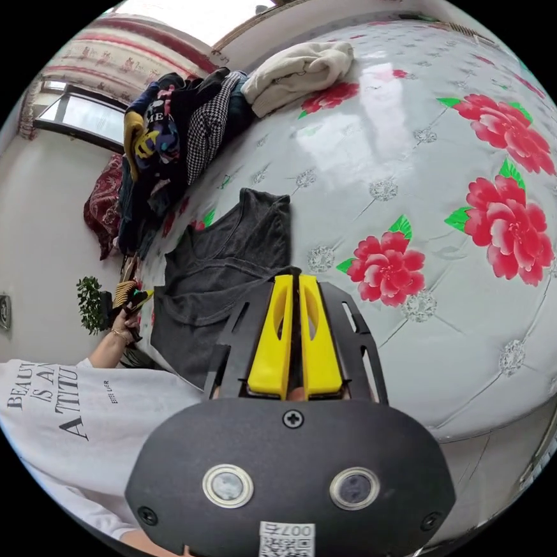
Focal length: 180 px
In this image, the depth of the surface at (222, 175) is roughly 49 cm.
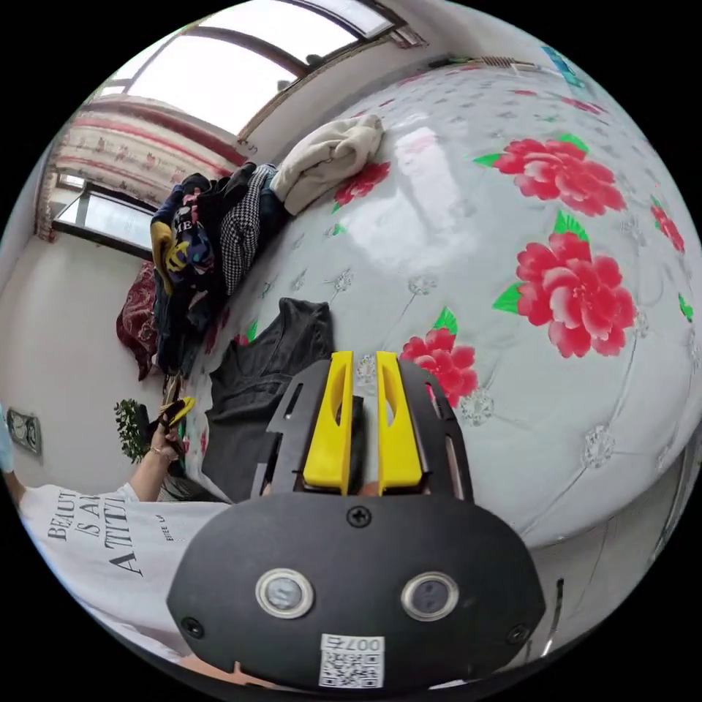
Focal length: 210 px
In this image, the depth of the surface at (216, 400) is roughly 51 cm.
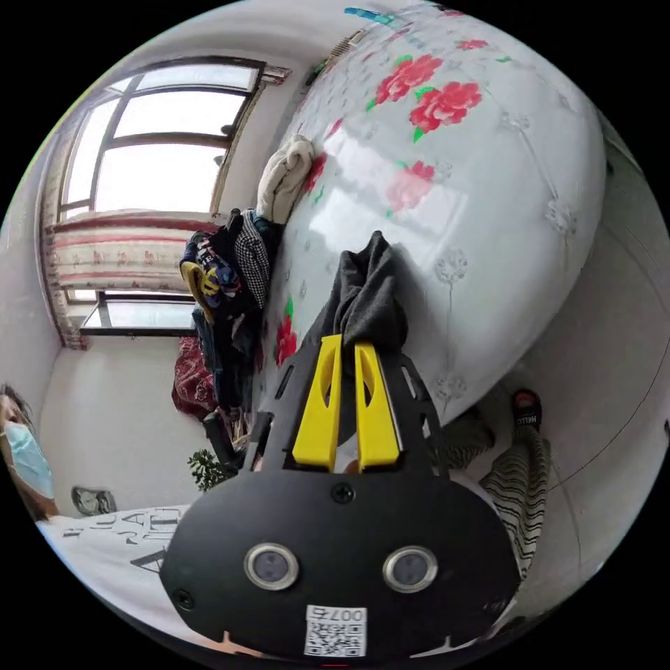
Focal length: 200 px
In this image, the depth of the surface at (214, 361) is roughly 89 cm.
